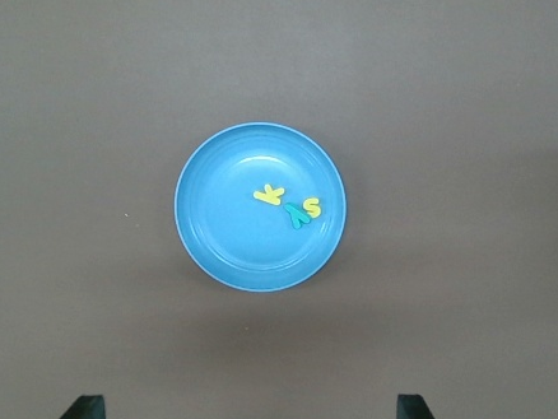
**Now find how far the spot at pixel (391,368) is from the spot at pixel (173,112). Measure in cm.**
Approximately 41.2 cm

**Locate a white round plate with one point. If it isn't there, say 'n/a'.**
n/a

